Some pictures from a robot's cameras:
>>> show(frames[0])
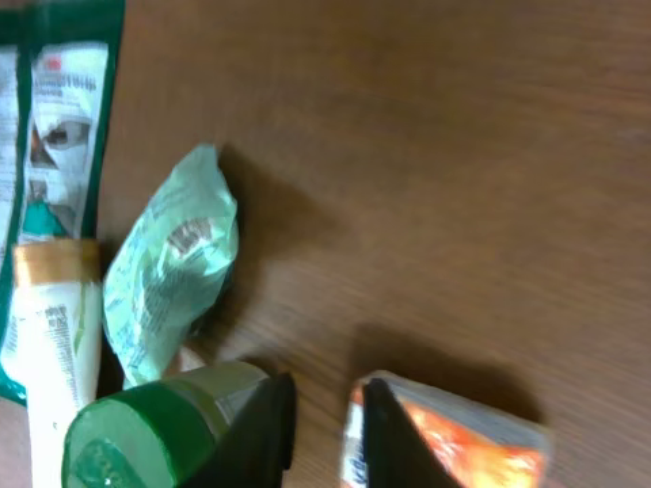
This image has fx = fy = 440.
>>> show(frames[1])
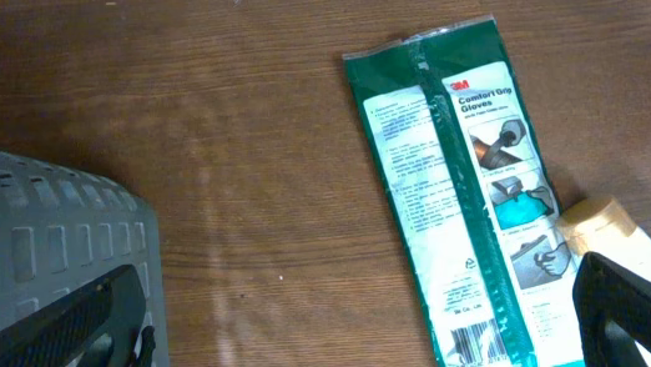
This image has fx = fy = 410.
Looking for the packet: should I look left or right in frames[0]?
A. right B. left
B
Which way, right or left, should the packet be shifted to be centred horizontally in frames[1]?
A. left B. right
A
